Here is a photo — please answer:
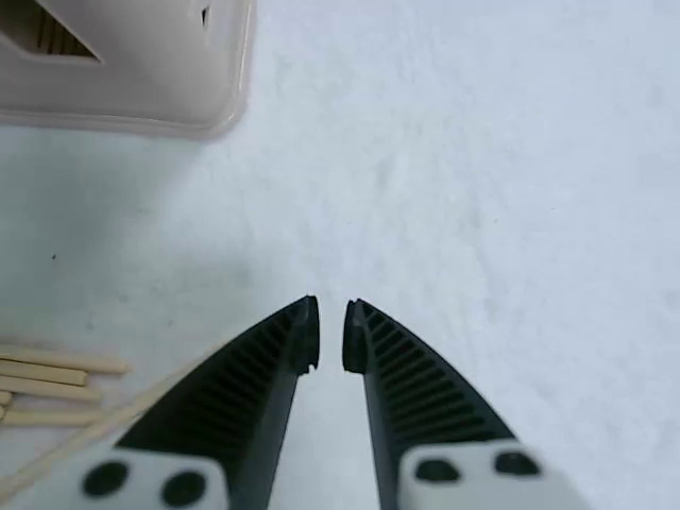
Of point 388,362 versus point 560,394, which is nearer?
point 388,362

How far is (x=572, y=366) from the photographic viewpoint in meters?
0.182

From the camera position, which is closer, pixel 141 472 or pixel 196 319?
pixel 141 472

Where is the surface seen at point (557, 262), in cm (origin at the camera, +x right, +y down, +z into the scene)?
(8.5, 0.6, 18.5)

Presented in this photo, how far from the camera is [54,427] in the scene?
183mm

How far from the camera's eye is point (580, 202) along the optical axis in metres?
0.187

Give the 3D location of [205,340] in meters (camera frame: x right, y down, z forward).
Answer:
(-0.049, 0.036, 0.186)

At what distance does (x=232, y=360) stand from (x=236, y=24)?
0.440ft

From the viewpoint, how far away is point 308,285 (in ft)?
0.613

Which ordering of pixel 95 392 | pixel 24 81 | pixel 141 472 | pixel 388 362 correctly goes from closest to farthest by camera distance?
pixel 141 472 → pixel 388 362 → pixel 24 81 → pixel 95 392

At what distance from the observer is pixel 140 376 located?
185 millimetres

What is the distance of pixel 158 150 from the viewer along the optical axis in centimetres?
19.2

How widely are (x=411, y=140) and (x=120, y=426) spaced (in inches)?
6.15

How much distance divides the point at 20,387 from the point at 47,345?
18 mm

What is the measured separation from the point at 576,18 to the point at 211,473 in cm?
20.8

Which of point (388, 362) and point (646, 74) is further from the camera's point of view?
point (646, 74)

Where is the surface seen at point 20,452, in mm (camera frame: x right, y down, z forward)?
(-119, 77, 183)

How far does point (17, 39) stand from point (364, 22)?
0.400 feet

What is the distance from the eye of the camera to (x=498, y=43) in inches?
7.59

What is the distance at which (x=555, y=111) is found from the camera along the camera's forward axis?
0.190m

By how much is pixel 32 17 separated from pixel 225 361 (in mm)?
107

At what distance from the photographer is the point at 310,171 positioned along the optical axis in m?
0.190

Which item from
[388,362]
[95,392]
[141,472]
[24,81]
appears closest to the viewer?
[141,472]
